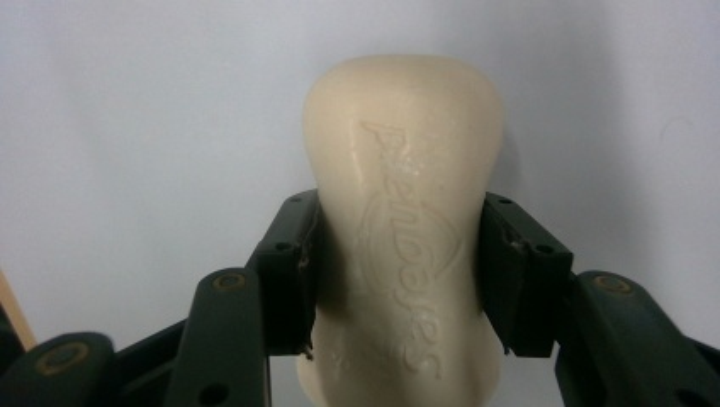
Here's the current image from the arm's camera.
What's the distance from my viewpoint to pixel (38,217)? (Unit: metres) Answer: 0.154
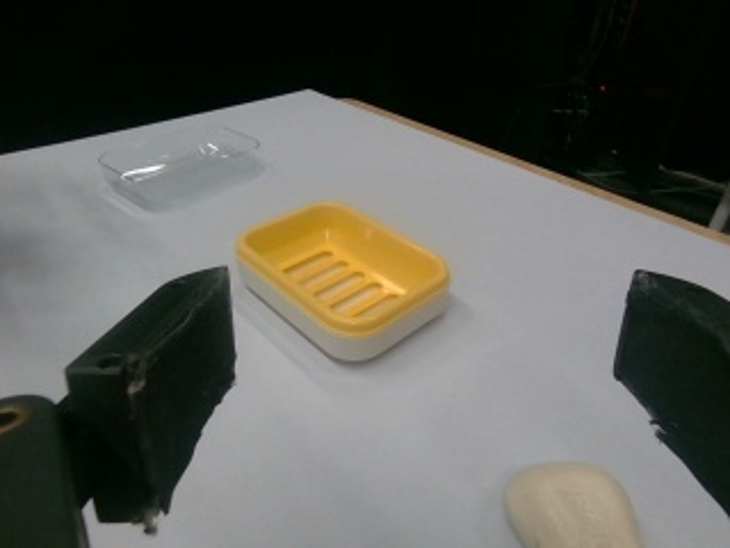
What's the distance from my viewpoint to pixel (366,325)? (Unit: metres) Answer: 0.270
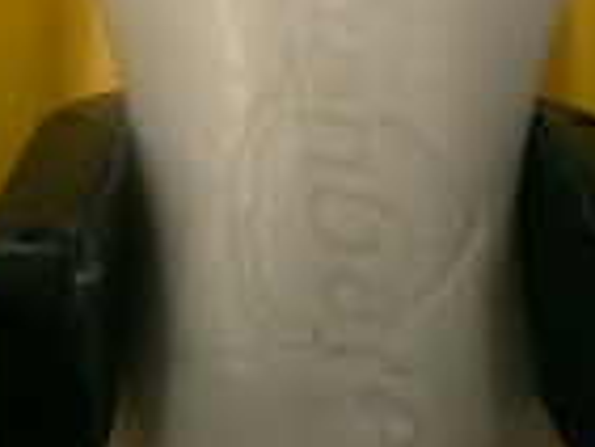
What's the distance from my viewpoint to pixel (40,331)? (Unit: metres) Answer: 0.067
